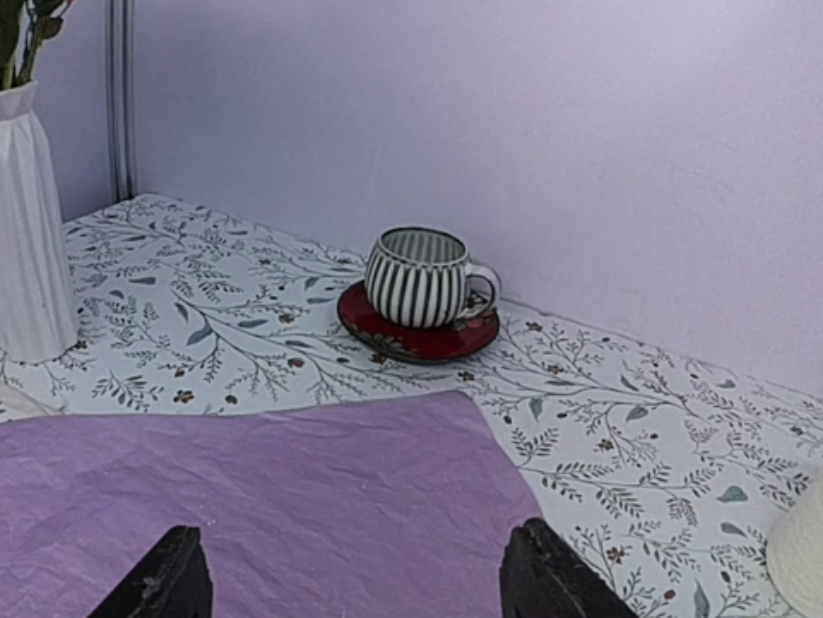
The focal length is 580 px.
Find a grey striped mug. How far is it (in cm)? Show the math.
Pixel: (420, 273)
Edge pixels: (365, 278), (498, 278)
Span in the image = 498 − 365 = 133 px
Physical span ≈ 12.4 cm
Distance from the camera = focal length × physical span / span in the image = 580 × 12.4 / 133 = 54.1 cm
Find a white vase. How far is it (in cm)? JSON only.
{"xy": [12, 206], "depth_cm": 40.5}
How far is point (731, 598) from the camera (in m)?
0.276
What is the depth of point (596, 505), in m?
0.363
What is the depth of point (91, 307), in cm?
55.9
